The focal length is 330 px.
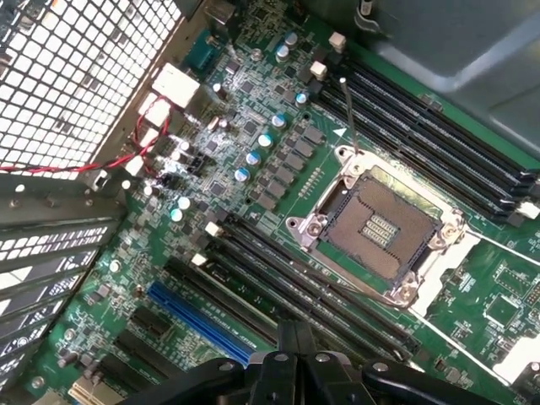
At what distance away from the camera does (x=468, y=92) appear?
19.1 cm

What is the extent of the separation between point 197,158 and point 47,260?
0.327ft

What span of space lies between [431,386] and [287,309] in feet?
0.425

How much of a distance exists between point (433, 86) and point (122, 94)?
185 millimetres

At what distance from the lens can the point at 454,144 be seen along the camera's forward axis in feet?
0.672

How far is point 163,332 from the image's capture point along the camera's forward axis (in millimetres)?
216

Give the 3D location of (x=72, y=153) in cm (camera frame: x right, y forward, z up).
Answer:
(-10.3, 17.2, 2.8)

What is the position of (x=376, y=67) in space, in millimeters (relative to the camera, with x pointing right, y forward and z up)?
(69, 211, 89)

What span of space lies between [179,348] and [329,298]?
0.352ft

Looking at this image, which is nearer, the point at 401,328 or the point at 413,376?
the point at 413,376

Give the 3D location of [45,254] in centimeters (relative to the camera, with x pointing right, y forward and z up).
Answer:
(-11.4, 16.8, -2.4)

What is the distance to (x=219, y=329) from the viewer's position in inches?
8.62

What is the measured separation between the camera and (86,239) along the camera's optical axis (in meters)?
0.197

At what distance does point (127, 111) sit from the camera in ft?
0.626

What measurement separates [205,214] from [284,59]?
0.113m

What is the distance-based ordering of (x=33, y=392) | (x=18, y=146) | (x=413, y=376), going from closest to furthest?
(x=413, y=376) < (x=18, y=146) < (x=33, y=392)

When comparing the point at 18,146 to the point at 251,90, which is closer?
the point at 18,146

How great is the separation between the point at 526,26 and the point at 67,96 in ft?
0.640

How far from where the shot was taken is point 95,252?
0.728ft

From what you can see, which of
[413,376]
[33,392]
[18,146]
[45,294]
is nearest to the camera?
[413,376]

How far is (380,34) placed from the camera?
197 mm

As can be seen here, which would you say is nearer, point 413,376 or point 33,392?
point 413,376

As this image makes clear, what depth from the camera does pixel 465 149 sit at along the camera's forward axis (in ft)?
0.677
